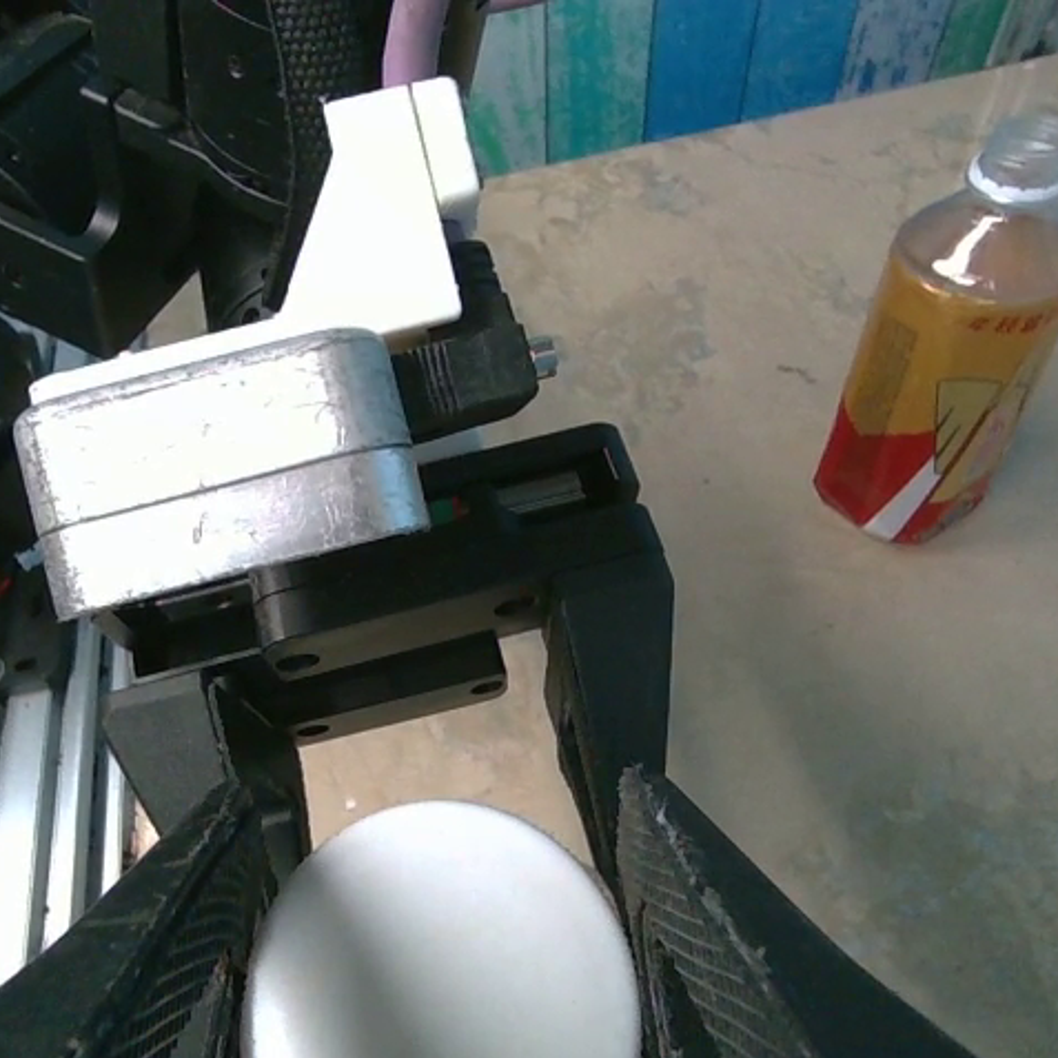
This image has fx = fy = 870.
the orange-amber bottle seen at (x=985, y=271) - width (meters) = 0.07
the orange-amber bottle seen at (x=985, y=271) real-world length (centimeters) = 18
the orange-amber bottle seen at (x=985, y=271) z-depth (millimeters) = 299
